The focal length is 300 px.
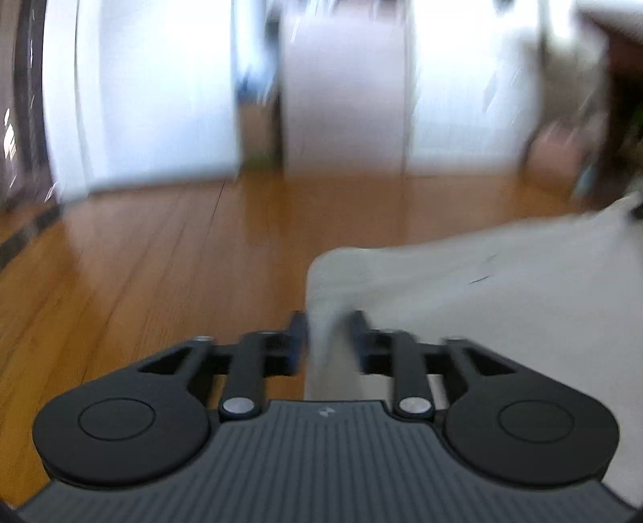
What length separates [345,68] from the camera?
2.722 feet

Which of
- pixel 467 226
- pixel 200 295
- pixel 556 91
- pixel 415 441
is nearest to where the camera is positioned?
pixel 415 441

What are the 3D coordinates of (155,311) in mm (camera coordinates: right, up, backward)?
(-288, -80, -442)

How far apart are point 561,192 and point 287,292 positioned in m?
1.203

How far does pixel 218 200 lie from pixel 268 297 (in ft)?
1.689

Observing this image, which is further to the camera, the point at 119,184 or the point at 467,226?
the point at 119,184

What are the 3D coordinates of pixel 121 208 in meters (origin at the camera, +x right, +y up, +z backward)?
(-0.743, 0.197, -0.892)

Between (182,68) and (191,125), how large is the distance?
0.229 meters

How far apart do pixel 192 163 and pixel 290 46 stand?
0.555m

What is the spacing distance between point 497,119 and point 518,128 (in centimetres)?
13.6

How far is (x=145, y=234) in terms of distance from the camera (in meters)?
0.692

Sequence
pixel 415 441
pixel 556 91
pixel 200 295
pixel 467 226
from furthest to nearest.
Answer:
1. pixel 556 91
2. pixel 467 226
3. pixel 200 295
4. pixel 415 441

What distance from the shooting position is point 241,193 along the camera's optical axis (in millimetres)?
899

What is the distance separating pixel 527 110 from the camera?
981 millimetres

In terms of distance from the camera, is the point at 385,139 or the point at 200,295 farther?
the point at 385,139

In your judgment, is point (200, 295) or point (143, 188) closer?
point (200, 295)

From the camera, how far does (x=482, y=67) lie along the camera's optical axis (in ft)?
2.845

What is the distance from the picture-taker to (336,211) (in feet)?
2.513

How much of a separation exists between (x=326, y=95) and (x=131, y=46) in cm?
82.5

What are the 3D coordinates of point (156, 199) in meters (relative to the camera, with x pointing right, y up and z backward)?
(-0.606, 0.226, -0.928)

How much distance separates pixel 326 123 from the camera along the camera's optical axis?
3.056 ft

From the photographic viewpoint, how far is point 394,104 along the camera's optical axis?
91.7cm

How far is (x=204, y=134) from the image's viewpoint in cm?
95.6
